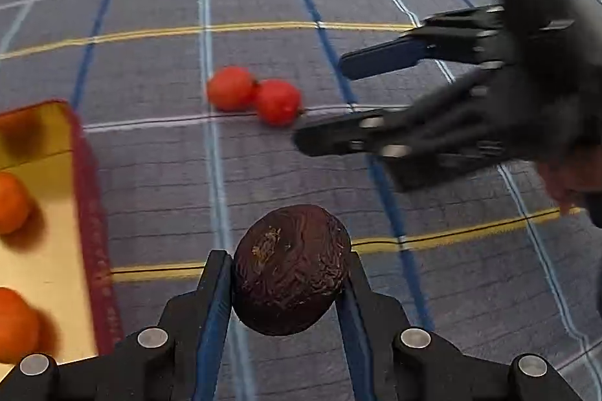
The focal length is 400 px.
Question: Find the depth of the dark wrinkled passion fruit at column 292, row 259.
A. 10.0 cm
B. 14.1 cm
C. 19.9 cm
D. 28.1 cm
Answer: A

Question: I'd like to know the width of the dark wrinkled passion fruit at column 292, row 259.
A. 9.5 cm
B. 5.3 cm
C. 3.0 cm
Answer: C

